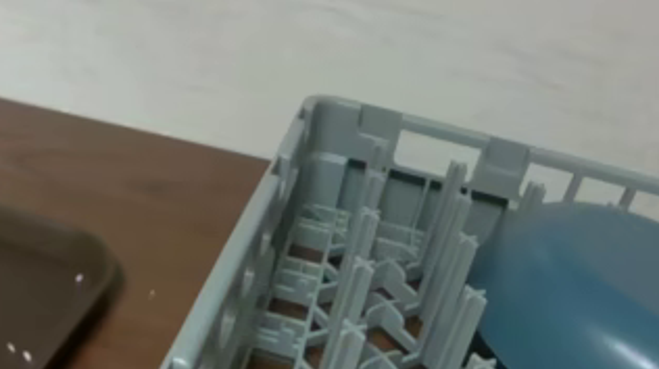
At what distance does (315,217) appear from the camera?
0.505 meters

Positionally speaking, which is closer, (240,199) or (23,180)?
(23,180)

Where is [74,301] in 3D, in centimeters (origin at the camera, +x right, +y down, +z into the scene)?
(-14.7, 6.7, 37.7)

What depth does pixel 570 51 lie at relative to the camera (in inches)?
22.70

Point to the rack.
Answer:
(240, 299)

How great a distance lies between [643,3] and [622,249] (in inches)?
11.19

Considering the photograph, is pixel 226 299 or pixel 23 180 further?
pixel 23 180

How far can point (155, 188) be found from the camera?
1.716 feet

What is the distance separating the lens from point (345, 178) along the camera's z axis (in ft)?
1.692

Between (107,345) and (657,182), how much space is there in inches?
15.49

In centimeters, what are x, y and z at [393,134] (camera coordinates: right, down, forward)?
(4.5, -3.5, 50.2)

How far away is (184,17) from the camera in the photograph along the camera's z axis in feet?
1.888

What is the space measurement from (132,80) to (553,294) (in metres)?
0.422

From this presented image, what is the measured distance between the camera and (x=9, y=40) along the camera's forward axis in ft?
1.937

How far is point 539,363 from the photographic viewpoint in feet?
0.993

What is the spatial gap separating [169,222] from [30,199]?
9.9cm

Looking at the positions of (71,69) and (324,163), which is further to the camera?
(71,69)

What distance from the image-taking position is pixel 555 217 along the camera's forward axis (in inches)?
14.84
